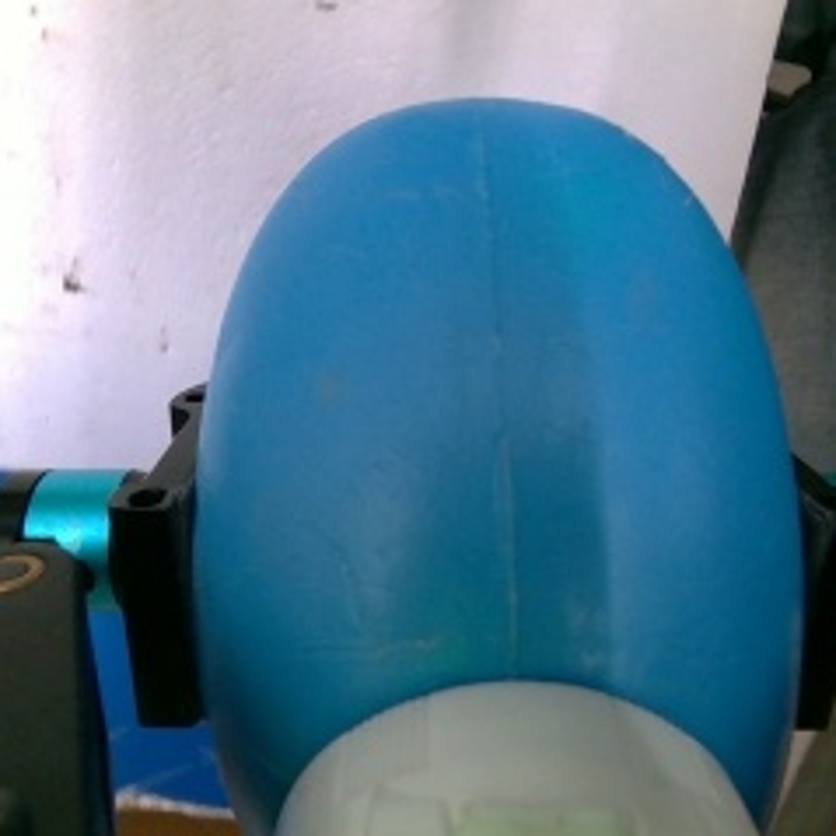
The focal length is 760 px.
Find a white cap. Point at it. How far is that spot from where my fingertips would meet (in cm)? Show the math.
Where the fingertips would meet: pixel (457, 467), depth ≈ 11.4 cm
White cap: pixel (519, 757), depth ≈ 5.7 cm
Ahead = object depth − fingertip depth = 5.7 − 11.4 = -5.7 cm
Right of the fingertips ≈ 0.0 cm
Down from the fingertips ≈ 1.8 cm
Distance = √(ahead² + right² + down²) = √((-5.7)² + 0.0² + 1.8²) = 6.0 cm
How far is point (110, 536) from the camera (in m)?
0.082
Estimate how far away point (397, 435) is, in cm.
7.0
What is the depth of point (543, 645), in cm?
6.6
